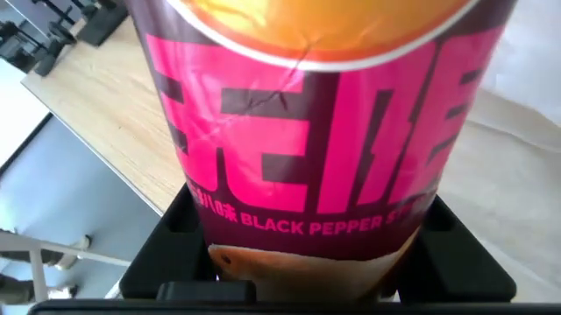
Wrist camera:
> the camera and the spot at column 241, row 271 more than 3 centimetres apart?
yes
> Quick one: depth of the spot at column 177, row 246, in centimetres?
7.7 centimetres
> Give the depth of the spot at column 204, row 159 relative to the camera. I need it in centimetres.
5.8 centimetres
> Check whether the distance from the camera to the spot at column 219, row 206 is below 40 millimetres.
no
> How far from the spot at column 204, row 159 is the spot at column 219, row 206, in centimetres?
1.1 centimetres
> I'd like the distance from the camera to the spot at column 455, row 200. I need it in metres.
0.186 metres
